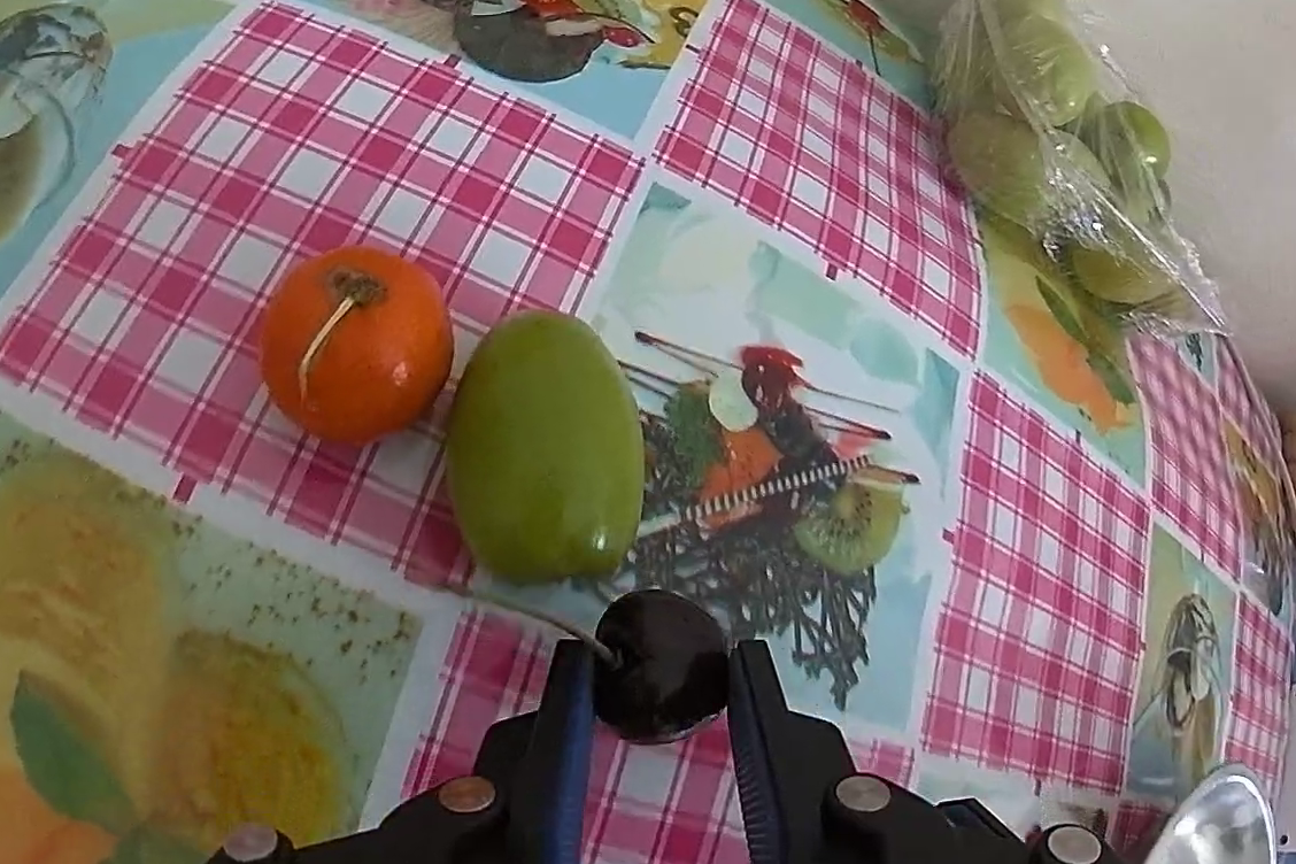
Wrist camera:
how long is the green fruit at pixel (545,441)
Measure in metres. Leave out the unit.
0.05
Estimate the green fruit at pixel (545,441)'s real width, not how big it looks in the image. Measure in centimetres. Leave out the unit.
4
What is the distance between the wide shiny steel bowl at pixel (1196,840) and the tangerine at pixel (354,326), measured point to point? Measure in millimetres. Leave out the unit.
377
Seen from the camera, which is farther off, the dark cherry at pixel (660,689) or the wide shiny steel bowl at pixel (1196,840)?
wide shiny steel bowl
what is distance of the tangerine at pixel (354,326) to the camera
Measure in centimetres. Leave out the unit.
11
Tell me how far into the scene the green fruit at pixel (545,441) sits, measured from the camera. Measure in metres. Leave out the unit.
0.12
